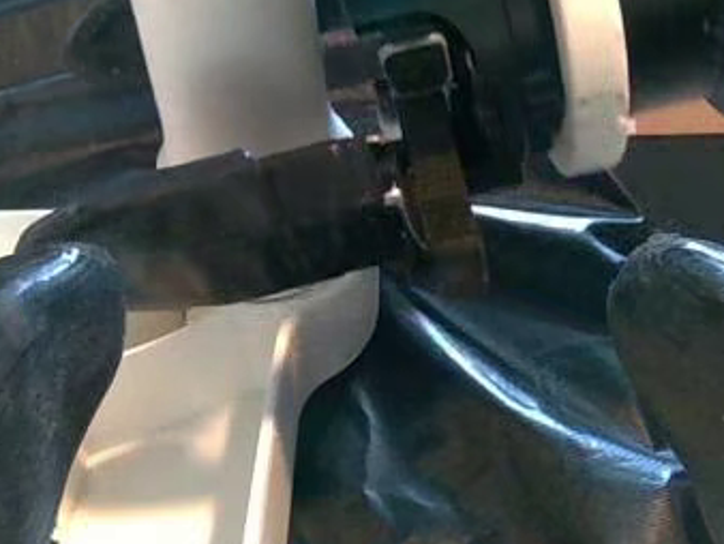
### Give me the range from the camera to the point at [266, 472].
around 17.9 cm

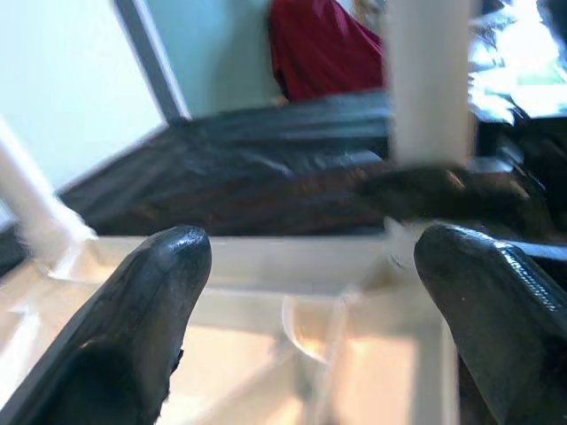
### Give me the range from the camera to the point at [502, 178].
around 14.8 cm

